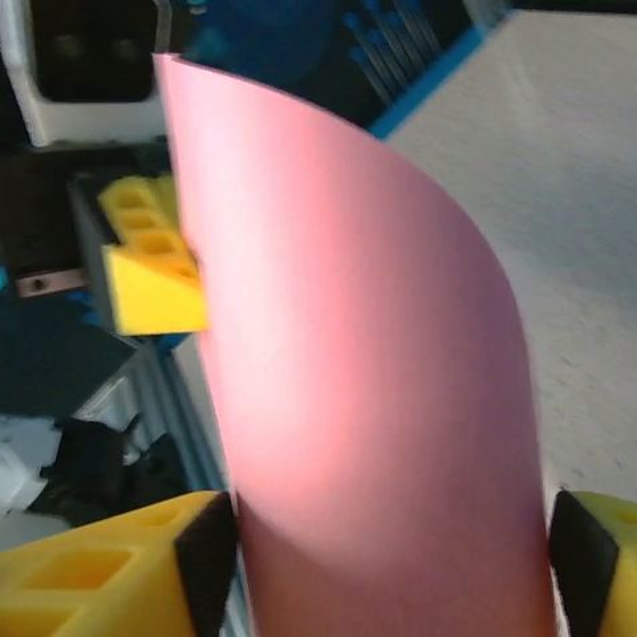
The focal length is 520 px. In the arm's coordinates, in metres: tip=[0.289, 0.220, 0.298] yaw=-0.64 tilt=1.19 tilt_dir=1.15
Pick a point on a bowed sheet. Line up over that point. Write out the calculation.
Bowed sheet: at (357, 398)
Where the gripper would land: (393, 516)
Gap right in the picture ≈ 0.008 m, after correcting for the viewing angle (in raw pixels, the point is left of the landing spot)
Gap up in the picture ≈ 0.009 m
Picture right, in the arm's axes = (cos(yaw), sin(yaw)) = (cos(-0.64), sin(-0.64)) = (0.802, -0.597)
Picture up, in the arm's axes = (-sin(yaw), cos(yaw)) = (0.597, 0.802)
Move = gap right * picture right + gap up * picture up = 0.008 * (0.802, -0.597) + 0.009 * (0.597, 0.802) = (0.012, 0.002) m
New position = tip + move = (0.289, 0.220) + (0.012, 0.002) = (0.301, 0.222) m
Distance to move = sqrt(0.012^2 + 0.002^2) = 0.012 m
Lined up to begin with (within 0.02 m)? 0.012 < 0.02, so yes
